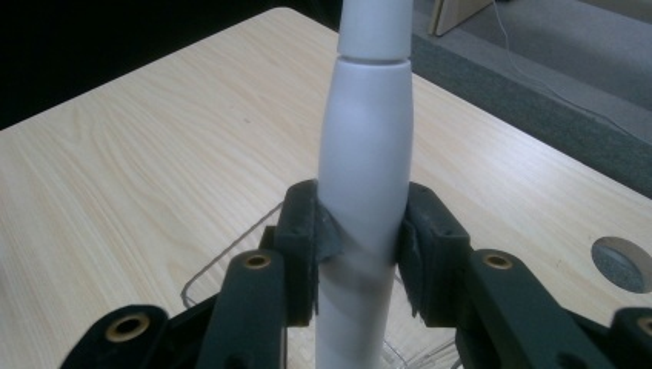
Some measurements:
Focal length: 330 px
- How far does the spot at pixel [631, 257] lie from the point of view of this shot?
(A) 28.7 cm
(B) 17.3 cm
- (A) 28.7 cm
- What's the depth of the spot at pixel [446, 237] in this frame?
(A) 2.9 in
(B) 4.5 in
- (A) 2.9 in
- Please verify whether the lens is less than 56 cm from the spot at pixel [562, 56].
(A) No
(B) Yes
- (A) No
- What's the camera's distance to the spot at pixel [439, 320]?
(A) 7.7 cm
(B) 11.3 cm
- (A) 7.7 cm
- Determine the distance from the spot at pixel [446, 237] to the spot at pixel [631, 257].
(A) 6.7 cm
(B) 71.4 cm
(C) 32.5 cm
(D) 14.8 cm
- (C) 32.5 cm
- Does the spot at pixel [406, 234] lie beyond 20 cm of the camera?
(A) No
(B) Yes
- (A) No
